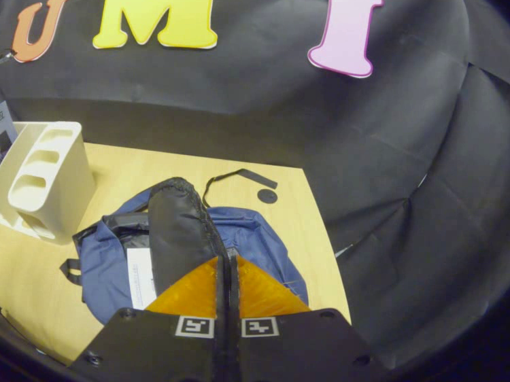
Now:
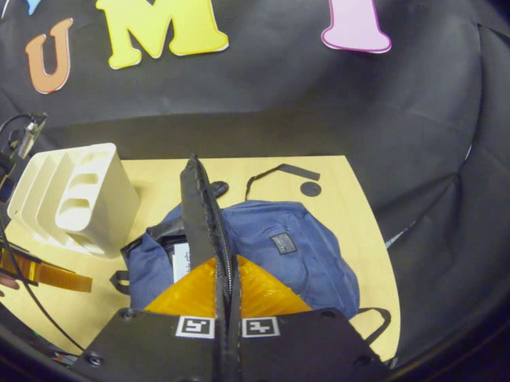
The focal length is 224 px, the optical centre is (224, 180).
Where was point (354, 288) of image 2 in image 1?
[305, 295]
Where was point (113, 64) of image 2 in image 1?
[96, 43]
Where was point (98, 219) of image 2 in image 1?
[53, 202]
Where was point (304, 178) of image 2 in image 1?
[262, 185]
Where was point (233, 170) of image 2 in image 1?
[194, 168]
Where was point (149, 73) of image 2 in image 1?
[130, 58]
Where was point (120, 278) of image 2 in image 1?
[71, 267]
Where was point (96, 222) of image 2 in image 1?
[50, 204]
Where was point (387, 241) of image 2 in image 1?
[335, 255]
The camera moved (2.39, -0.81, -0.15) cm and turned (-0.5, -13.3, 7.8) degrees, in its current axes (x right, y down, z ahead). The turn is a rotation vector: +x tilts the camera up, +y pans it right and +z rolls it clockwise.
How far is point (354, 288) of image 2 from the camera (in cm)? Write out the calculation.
Same point in image 1: (305, 295)
Lens distortion: too large to triangulate
Estimated depth ≈ 28.5 cm
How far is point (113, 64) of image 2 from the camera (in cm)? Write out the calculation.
Same point in image 1: (96, 43)
Lens distortion: too large to triangulate
Estimated depth ≈ 51.7 cm
